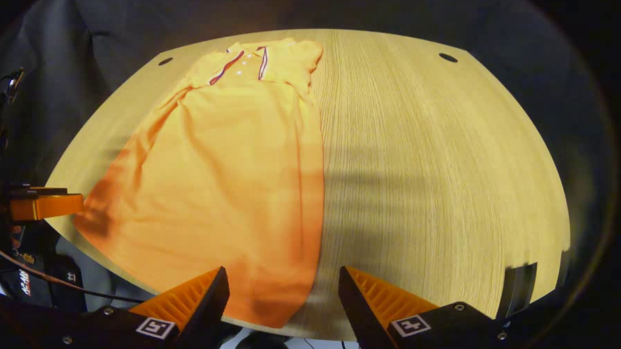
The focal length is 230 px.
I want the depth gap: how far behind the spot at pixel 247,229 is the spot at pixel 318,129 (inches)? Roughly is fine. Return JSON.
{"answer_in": 3}

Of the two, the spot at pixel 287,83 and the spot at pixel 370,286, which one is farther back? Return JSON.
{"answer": "spot at pixel 287,83"}

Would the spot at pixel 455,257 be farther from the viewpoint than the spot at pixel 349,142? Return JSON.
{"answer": false}

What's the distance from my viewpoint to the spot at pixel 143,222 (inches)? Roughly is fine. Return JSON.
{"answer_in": 7}

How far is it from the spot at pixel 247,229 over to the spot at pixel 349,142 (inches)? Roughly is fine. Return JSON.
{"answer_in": 6}

